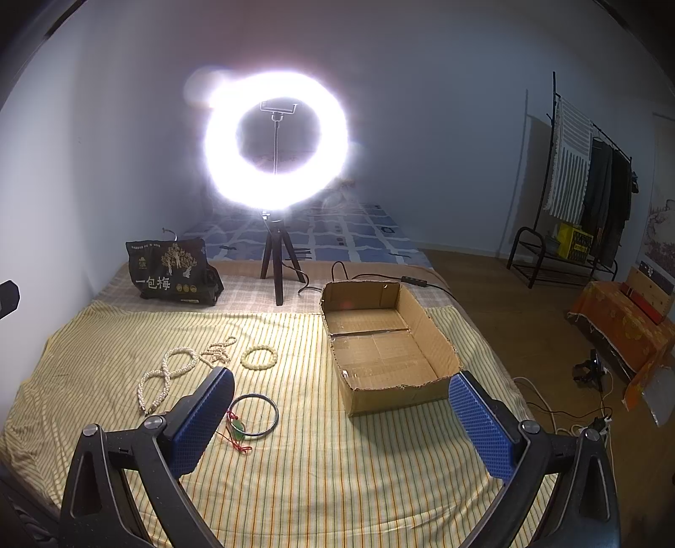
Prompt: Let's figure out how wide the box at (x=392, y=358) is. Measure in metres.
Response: 0.181 metres.

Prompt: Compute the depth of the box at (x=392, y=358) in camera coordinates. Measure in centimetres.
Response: 41.9 centimetres.

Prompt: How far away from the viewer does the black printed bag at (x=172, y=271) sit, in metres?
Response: 0.482 metres.

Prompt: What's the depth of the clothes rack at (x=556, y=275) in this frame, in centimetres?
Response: 175.1 centimetres.

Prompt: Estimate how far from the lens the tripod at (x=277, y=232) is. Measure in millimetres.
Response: 531 millimetres.

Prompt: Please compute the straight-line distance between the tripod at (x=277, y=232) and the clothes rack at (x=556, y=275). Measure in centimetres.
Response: 243.9 centimetres.

